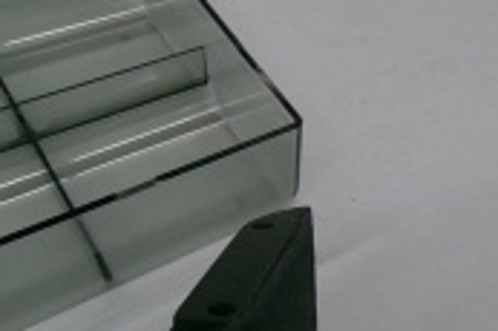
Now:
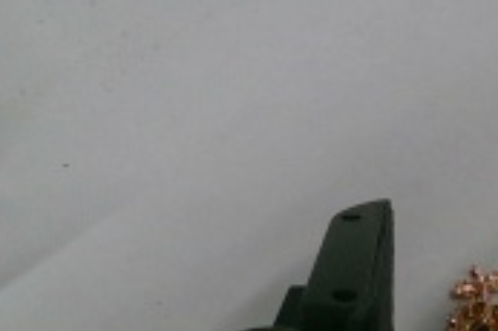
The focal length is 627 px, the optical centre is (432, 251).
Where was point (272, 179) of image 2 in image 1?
[477, 227]
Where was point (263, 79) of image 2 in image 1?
[469, 165]
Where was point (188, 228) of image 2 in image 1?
[428, 248]
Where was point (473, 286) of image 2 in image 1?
out of view
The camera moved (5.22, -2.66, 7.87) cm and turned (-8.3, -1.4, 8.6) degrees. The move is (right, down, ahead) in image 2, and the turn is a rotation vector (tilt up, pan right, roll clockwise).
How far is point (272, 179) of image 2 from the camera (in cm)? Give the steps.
In image 1: (477, 227)
Lens distortion: small
With the camera's turn undone = (477, 227) rotated by (8.3, 1.4, -8.6) degrees = (482, 127)
Shift in x = 482 - 272 = 210 px
Pixels from centre = 482 - 432 = 50 px
Depth = (focal length * move right - pixels from centre * move ahead) / shift = (627 * 5.22 - 50 * 7.87) / 210 = (3272.94 - 393.5) / 210 = 2879.44 / 210 = 13.7 cm
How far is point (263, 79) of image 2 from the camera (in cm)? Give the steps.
In image 1: (469, 165)
Lens distortion: small
With the camera's turn undone = (469, 165) rotated by (8.3, 1.4, -8.6) degrees = (465, 64)
Shift in x = 465 - 263 = 202 px
Pixels from centre = 465 - 432 = 33 px
Depth = (focal length * move right - pixels from centre * move ahead) / shift = (627 * 5.22 - 33 * 7.87) / 202 = (3272.94 - 259.71) / 202 = 3013.23 / 202 = 14.9 cm
